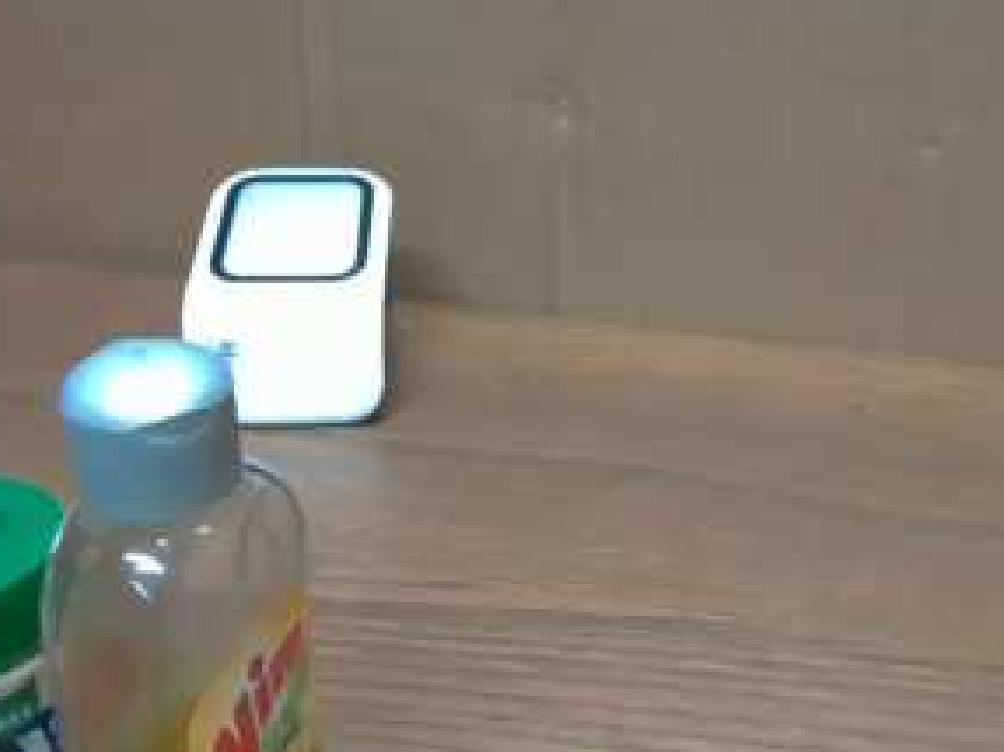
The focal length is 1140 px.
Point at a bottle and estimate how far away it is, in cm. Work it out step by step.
Position in the image: (176, 620)
Edge pixels: (49, 688), (310, 658)
Span in the image = sqrt((310 - 49)^2 + (688 - 658)^2) = 263 px
Actual span ≈ 5.0 cm
Distance = focal length * actual span / span in the image = 1140 * 5.0 / 263 = 21.7 cm
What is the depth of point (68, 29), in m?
0.658
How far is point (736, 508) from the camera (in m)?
0.472
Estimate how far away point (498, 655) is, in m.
0.384
